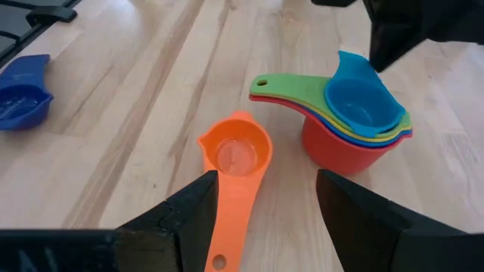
The light blue cup near (361, 102) left of the gripper? No.
So is the orange measuring cup near (236, 143) left of the fingers, or right of them? Left.
Looking at the wrist camera feed, what's the up/down separation between the light blue cup near (361, 102) and the gripper's pointing line? 0.2 in up.
How far from the camera would you say the light blue cup near (361, 102) is? 9.3 in.
Along the approach axis only, how far from the fingertips to the orange measuring cup near (236, 143)? 4.8 in.
